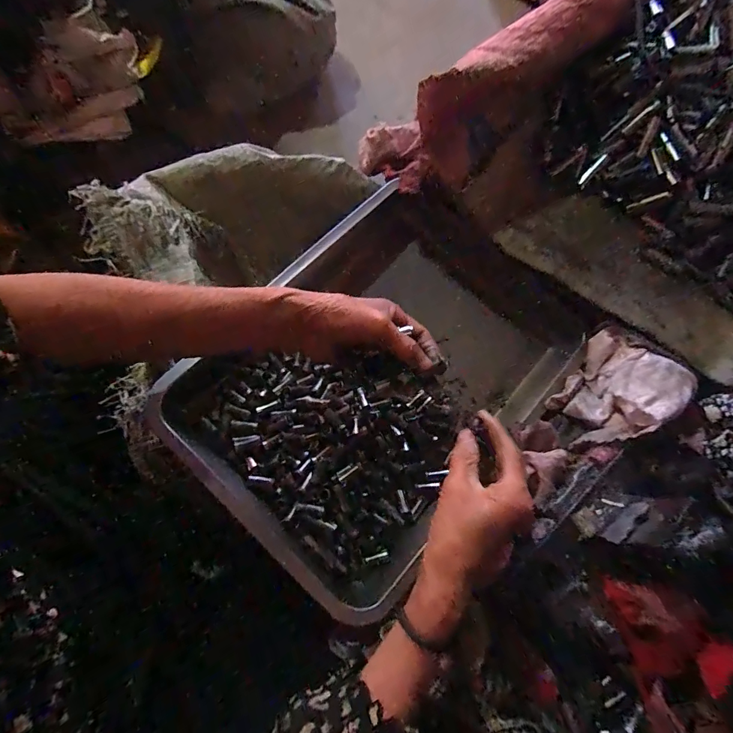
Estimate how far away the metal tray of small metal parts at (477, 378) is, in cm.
41.5
